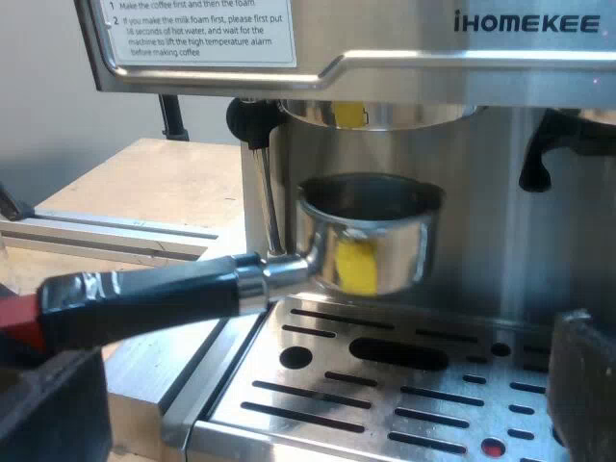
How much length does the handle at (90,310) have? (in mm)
71 mm

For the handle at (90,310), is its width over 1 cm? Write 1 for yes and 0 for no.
1

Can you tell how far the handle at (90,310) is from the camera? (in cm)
21.4 cm

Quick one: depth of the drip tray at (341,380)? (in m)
0.318 m

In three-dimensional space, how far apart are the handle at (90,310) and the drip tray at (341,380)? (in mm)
149 mm

